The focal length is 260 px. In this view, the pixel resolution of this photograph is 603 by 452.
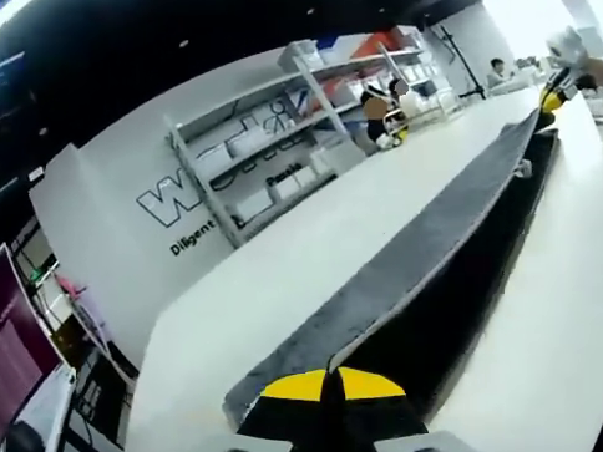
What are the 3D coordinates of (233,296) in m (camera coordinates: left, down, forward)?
(0.154, 0.154, 0.561)

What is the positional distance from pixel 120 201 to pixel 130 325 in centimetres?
125.3

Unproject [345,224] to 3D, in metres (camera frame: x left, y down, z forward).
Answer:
(-0.094, -0.003, 0.560)

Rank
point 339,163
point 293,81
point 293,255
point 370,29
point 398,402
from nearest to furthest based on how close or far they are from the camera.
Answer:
point 398,402 → point 293,255 → point 339,163 → point 293,81 → point 370,29

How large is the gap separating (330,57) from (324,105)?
35.57 inches

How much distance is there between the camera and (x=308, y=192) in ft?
9.57

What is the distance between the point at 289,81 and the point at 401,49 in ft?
10.26

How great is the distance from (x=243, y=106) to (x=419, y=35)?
4020 mm

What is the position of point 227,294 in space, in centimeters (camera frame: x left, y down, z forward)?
(18.3, 16.2, 61.3)

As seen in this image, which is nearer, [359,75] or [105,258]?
[105,258]

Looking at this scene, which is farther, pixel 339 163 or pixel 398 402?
pixel 339 163

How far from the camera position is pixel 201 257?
2621 millimetres

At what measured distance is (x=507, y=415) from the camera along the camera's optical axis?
82 mm

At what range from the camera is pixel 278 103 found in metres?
3.13

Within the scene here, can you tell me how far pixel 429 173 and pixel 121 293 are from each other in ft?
9.02

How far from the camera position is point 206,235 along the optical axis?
266.1cm

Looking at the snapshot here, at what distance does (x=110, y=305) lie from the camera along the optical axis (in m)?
2.05

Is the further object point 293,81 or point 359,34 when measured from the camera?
point 359,34

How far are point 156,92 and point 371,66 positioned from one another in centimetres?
314.0

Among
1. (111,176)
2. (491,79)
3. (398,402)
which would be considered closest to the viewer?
(398,402)

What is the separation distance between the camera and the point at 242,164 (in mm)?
2877

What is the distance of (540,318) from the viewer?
0.12m

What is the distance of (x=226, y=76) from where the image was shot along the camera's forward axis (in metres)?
2.84
